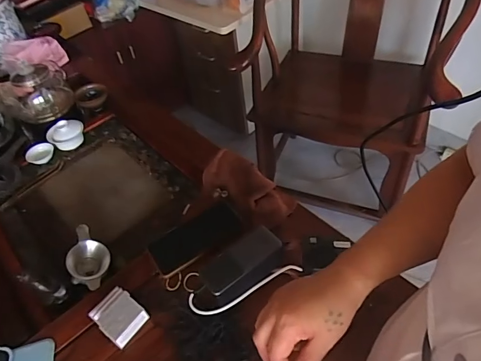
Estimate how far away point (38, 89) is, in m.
0.927
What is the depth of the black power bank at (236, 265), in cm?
57.7
